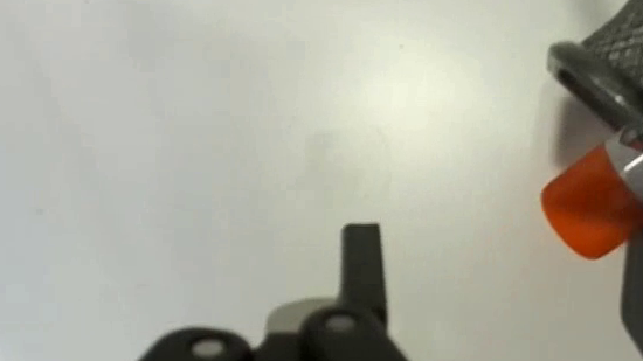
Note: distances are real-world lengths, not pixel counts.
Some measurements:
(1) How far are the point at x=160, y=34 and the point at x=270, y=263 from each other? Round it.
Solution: 0.09 m
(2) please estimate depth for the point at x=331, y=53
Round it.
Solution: 0.29 m
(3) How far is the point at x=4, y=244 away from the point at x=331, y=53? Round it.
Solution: 0.16 m
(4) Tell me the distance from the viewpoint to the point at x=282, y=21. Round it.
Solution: 0.29 m
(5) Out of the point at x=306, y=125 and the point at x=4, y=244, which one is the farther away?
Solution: the point at x=4, y=244
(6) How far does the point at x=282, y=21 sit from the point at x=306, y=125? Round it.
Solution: 0.04 m
